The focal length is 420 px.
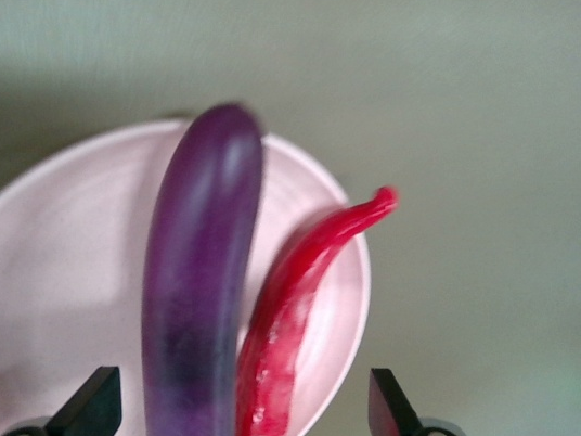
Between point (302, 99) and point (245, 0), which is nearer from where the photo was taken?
point (245, 0)

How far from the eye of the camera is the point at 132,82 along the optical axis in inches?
6.89

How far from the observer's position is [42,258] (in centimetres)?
17.2

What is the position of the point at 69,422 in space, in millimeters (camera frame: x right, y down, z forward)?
(-60, 56, 111)

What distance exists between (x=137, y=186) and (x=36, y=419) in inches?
4.47

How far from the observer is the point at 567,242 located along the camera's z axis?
394 mm

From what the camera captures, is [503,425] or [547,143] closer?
[547,143]

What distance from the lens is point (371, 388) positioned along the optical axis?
5.70 inches

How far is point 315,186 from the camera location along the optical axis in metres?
0.216

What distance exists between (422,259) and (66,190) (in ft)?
0.751

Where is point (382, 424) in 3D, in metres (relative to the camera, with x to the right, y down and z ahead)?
(0.029, 0.065, 0.132)

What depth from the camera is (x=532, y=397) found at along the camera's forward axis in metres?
0.444

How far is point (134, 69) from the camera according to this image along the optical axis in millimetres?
174

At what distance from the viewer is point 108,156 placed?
170mm

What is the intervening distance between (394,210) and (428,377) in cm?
15.7

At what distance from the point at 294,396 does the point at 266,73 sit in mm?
185

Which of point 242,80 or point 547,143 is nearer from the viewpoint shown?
point 242,80

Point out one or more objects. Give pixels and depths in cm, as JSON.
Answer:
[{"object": "eggplant", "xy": [195, 312], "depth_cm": 16.0}]
